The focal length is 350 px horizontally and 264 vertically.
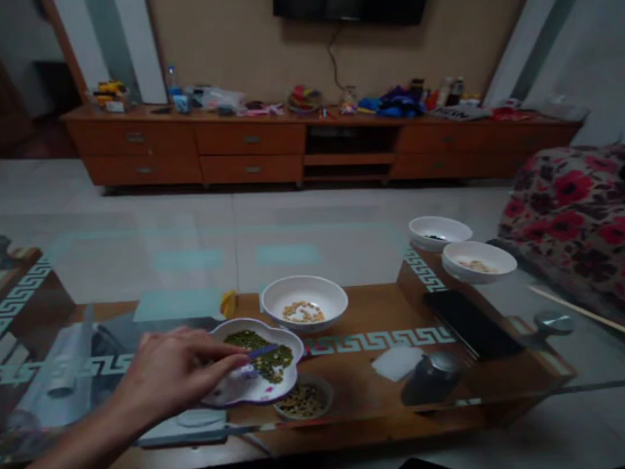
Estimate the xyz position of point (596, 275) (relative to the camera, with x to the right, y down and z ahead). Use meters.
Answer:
(0.833, 0.162, 1.035)

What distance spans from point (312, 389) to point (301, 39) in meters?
2.144

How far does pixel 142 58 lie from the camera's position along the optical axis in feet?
5.862

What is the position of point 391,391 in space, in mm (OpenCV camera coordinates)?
(167, 434, 701)

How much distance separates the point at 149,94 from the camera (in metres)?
1.896

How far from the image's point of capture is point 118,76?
5.865 feet

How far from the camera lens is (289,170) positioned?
1.976 metres

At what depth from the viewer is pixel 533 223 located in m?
1.292

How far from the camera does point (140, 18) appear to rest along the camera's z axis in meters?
1.704

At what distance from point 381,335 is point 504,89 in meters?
2.513

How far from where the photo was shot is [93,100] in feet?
5.579

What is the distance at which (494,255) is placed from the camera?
0.623 m

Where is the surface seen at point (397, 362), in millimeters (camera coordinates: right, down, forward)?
(200, 399, 800)

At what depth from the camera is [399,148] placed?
2045 mm

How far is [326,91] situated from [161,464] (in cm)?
212.6
